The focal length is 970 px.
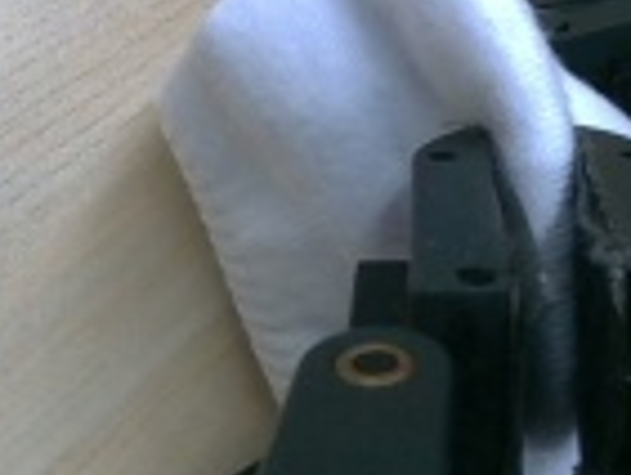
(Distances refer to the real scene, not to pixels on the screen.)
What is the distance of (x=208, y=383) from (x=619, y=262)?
0.090m

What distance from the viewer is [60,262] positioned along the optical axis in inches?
5.86

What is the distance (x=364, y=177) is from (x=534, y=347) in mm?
30

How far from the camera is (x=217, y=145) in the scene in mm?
134

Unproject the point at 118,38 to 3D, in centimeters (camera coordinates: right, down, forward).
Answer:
(-3.1, -3.3, 16.1)

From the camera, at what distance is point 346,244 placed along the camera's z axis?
0.118 metres

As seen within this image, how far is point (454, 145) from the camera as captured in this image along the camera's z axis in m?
0.100

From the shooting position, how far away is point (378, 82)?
0.363 feet

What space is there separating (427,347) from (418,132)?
4.3cm

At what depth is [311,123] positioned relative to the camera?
11.4 cm

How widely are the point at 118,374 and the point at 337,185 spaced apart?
0.174 ft

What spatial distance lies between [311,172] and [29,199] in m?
0.052

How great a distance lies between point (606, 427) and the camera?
81 mm

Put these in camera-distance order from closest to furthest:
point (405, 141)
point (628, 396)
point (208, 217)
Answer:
point (628, 396) < point (405, 141) < point (208, 217)

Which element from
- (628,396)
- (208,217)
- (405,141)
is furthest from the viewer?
(208,217)

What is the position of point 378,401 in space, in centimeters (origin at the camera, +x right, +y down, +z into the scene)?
(0.4, 1.1, 6.7)

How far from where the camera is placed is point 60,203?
15.1 cm

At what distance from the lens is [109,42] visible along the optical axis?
0.160 metres

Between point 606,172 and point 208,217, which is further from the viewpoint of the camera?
point 208,217

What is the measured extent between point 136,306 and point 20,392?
0.80 inches

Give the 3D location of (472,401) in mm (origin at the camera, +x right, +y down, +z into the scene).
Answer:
(13, 13, 79)

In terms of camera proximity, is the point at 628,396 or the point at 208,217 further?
the point at 208,217
